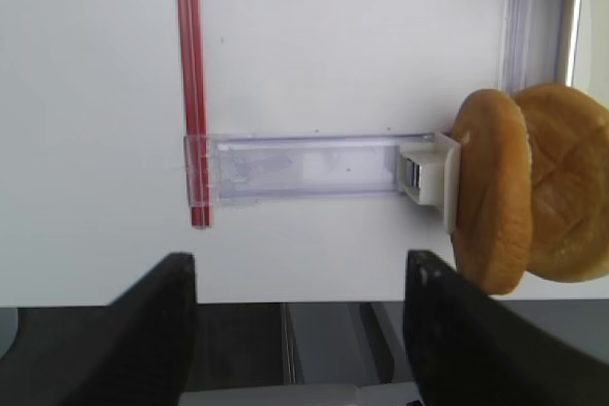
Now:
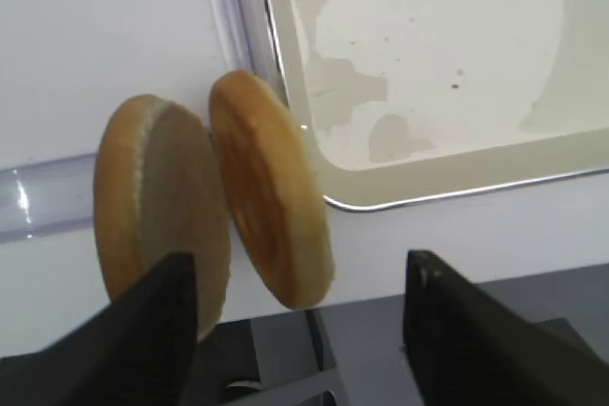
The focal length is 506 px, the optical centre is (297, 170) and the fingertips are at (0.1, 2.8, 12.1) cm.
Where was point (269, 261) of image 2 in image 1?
[559, 240]
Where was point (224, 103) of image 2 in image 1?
[548, 104]
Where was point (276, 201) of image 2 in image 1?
out of view
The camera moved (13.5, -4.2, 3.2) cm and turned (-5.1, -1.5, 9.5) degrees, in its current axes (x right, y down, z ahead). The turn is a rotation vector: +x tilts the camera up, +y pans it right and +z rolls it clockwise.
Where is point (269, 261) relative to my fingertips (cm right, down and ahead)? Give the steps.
In image 1: (559, 240)
Lens distortion: small
Without the rotation = (559, 240) rotated by (5.1, 1.5, -9.5) degrees = (579, 150)
Shift in x = 579 - 269 = 310 px
Pixels from centre = 579 - 297 = 282 px
Depth = (focal length * move right - pixels from centre * move ahead) / shift = (506 * 13.5 - 282 * 3.2) / 310 = (6831 - 902.4) / 310 = 5928.6 / 310 = 19.1 cm
Right of the camera = (x - centre x) * depth / focal length = (269 - 297) * 19.1 / 506 = -1.1 cm
Down from the camera = (y - centre y) * depth / focal length = (261 - 170) * 19.1 / 506 = 3.4 cm
Offset = (right, down, depth) - fingertips = (-1.1, 3.4, 19.1) - (0.1, 2.8, 12.1) = (-1.2, 0.6, 7.0) cm
Between the fingers? no
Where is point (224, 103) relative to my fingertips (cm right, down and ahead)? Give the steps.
In image 1: (548, 104)
Lens distortion: small
Without the rotation = (548, 104) rotated by (5.1, 1.5, -9.5) degrees = (551, 13)
Shift in x = 551 - 224 = 327 px
Pixels from centre = 551 - 297 = 254 px
Depth = (focal length * move right - pixels from centre * move ahead) / shift = (506 * 13.5 - 254 * 3.2) / 327 = (6831 - 812.8) / 327 = 6018.2 / 327 = 18.4 cm
Right of the camera = (x - centre x) * depth / focal length = (224 - 297) * 18.4 / 506 = -2.7 cm
Down from the camera = (y - centre y) * depth / focal length = (103 - 170) * 18.4 / 506 = -2.4 cm
Offset = (right, down, depth) - fingertips = (-2.7, -2.4, 18.4) - (0.1, 2.8, 12.1) = (-2.8, -5.2, 6.3) cm
Between the fingers? no
